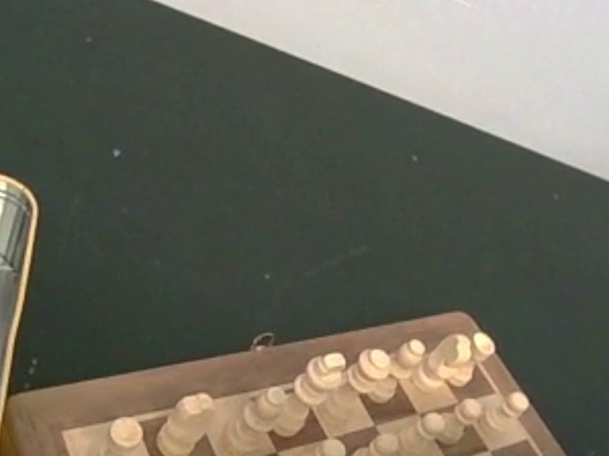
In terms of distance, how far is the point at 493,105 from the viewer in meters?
0.74

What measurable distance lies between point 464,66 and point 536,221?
0.496ft

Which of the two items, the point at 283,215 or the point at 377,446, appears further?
the point at 283,215

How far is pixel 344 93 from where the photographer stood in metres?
0.67

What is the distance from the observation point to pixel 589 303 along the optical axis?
612mm

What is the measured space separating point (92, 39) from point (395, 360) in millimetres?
326

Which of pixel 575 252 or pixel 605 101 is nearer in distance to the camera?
pixel 575 252

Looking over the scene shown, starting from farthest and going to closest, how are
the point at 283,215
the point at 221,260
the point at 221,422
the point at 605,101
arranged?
the point at 605,101, the point at 283,215, the point at 221,260, the point at 221,422

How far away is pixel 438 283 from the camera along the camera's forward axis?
54.8cm

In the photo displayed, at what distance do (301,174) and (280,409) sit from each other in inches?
9.98

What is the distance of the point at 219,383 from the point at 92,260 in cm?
10.6

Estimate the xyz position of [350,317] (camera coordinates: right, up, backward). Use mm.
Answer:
(27, -55, -486)

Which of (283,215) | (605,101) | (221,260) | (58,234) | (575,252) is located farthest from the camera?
(605,101)

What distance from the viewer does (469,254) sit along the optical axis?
1.925 feet

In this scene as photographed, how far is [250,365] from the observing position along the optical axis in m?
0.39

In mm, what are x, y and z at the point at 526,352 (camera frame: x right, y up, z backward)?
(144, -82, -537)

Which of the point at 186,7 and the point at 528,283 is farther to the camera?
the point at 186,7

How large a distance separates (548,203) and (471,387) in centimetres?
27.8

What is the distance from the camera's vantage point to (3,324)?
0.36 m

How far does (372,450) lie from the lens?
36.5 centimetres

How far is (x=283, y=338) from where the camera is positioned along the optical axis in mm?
449

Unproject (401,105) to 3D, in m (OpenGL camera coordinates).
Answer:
(0.079, 0.101, -0.693)

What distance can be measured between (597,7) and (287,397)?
0.47 m
